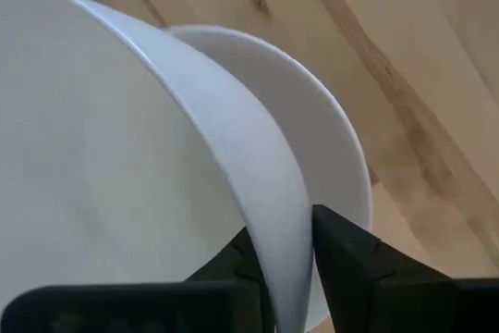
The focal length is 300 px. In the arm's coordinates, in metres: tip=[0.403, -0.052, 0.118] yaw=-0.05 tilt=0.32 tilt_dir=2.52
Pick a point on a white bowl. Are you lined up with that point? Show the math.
White bowl: pixel (138, 160)
Going straight down, the gripper lands at: (302, 216)
Offset right in the picture ≈ -0.080 m
Offset up in the picture ≈ 0.014 m
Picture right, in the arm's axes = (cos(yaw), sin(yaw)) = (cos(-0.05), sin(-0.05)) = (0.999, -0.050)
Picture up, in the arm's axes = (-sin(yaw), cos(yaw)) = (0.050, 0.999)
Move = offset right * picture right + offset up * picture up = -0.080 * (0.999, -0.050) + 0.014 * (0.050, 0.999) = (-0.079, 0.018) m
Goal = tip + move = (0.403, -0.052) + (-0.079, 0.018) = (0.324, -0.034) m
Distance to move = sqrt((-0.079)^2 + 0.018^2) = 0.081 m
Lined up (within 0.02 m)? 0.081 >= 0.02, so no
